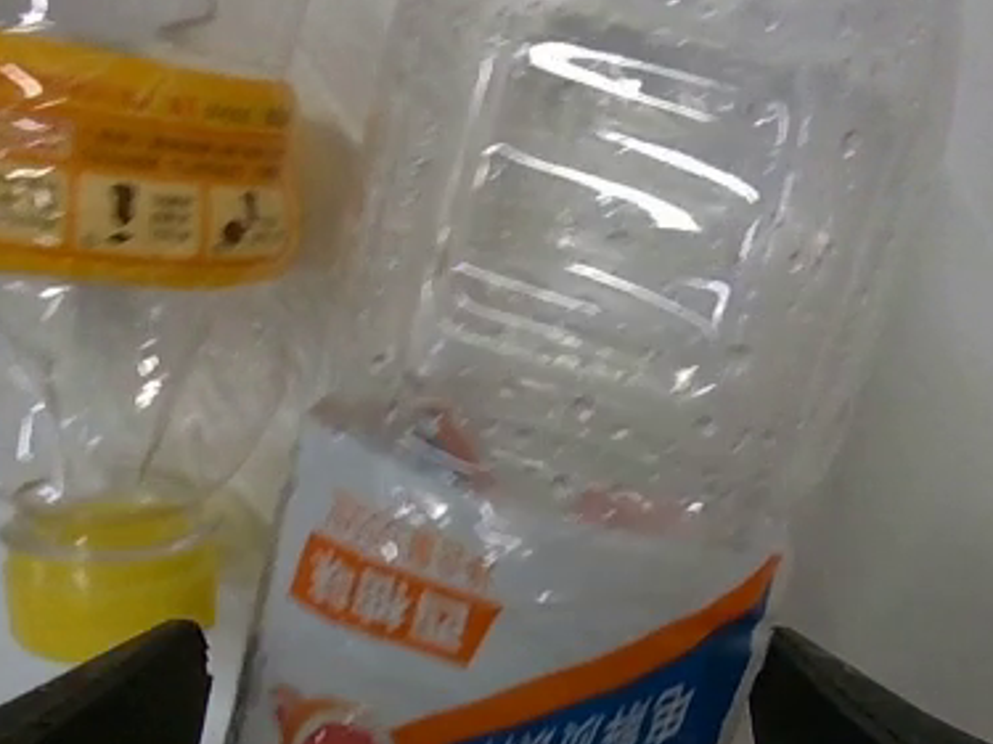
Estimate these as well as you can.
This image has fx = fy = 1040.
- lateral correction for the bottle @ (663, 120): right
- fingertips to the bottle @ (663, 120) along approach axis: 2.0 cm
